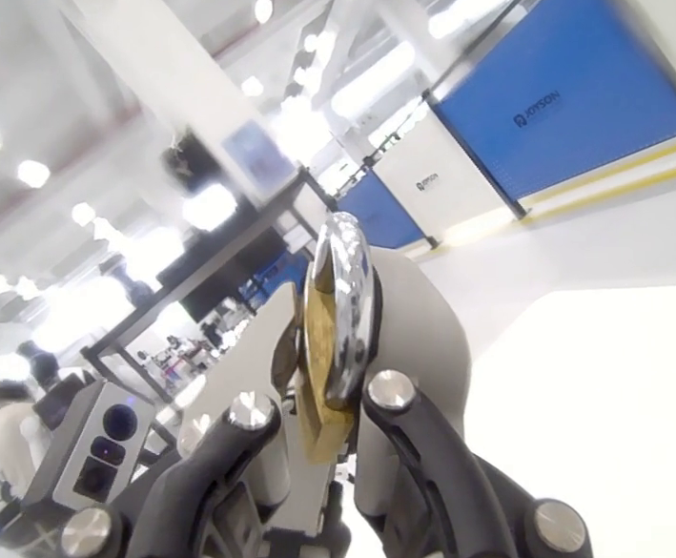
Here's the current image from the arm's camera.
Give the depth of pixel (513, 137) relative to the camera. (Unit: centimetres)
Roughly 293.8 centimetres.
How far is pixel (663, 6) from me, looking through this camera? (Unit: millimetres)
About 1811 millimetres.
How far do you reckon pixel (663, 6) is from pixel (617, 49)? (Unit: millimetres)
281 millimetres
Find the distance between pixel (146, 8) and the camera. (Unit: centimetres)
It's 360.9 centimetres away.
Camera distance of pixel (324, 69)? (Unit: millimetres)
Depth: 6833 millimetres.
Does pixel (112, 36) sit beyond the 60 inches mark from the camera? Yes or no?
Yes.
